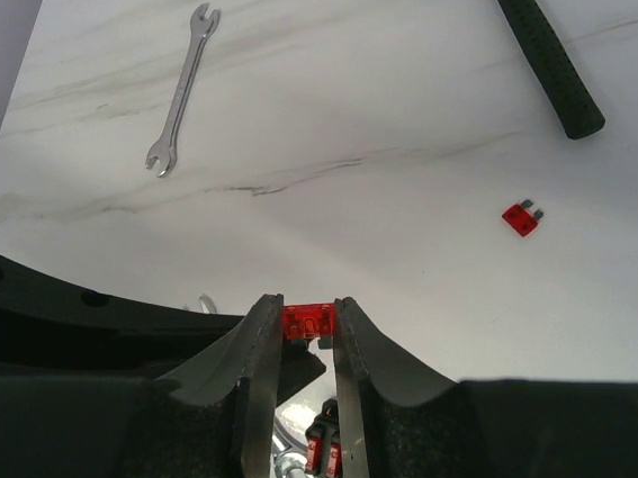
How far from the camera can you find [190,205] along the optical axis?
390 mm

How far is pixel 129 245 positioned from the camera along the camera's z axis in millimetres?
420

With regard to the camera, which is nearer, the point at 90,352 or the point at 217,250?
the point at 90,352

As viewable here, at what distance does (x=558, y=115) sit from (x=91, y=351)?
0.27m

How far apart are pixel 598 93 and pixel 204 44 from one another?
0.31 metres

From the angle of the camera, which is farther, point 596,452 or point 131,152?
point 131,152

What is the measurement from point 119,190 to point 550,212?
1.232ft

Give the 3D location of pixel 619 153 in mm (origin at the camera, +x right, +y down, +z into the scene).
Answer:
(172, -49, 253)

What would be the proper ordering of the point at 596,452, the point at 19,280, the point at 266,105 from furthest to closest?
1. the point at 266,105
2. the point at 19,280
3. the point at 596,452

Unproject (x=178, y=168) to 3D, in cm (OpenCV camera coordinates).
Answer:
(-12.7, -6.4, 40.1)

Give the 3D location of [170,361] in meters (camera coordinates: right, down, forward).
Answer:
(-0.054, 0.044, 0.158)

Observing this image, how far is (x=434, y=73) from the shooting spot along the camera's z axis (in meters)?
0.30

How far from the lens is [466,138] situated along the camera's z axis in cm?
29.2

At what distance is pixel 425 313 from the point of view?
0.958ft

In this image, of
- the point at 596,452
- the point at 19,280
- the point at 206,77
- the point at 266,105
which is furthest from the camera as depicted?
the point at 206,77

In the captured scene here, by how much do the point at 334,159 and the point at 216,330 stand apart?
0.659 ft

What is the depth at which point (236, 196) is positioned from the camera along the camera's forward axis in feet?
1.21

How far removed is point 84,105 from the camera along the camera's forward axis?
46.8 centimetres

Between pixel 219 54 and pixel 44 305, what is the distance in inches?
12.11

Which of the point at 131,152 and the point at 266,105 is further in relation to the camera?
the point at 131,152

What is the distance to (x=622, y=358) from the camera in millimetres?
242

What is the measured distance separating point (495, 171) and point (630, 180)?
7.2cm

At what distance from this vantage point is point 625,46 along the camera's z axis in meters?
0.26
